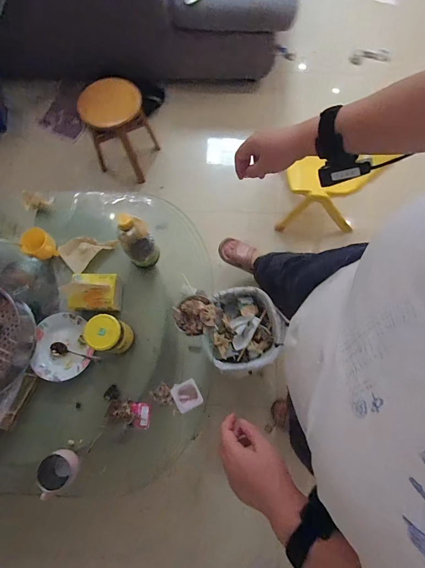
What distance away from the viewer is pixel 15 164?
1567mm

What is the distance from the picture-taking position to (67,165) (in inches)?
65.34

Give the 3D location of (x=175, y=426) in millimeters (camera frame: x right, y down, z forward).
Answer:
(-122, 474, 1051)

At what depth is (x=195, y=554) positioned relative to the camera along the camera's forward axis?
1.131 metres

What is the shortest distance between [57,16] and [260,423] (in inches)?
69.36

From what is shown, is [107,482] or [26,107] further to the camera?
[26,107]

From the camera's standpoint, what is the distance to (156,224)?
1.313 m

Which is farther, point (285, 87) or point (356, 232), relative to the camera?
point (285, 87)

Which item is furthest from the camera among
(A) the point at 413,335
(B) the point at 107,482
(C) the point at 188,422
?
(C) the point at 188,422

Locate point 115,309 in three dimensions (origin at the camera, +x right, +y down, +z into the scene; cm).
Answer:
(-26.2, 6.9, 84.8)

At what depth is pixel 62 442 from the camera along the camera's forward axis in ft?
2.622

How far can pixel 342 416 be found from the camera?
22.3 cm

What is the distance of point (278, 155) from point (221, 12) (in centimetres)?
120.7

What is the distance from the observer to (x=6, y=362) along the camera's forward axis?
0.788 meters

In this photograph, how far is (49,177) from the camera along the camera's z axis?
1671mm

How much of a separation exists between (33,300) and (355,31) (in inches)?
86.28

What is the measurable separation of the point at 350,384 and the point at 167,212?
119.8 centimetres

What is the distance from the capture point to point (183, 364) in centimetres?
116.1

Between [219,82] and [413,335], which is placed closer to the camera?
[413,335]

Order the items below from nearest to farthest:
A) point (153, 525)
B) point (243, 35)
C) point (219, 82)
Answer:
1. point (153, 525)
2. point (243, 35)
3. point (219, 82)

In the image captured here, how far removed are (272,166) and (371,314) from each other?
323mm

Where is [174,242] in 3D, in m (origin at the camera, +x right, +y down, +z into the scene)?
(-0.163, -0.175, 1.338)

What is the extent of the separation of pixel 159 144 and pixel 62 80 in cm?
54.4
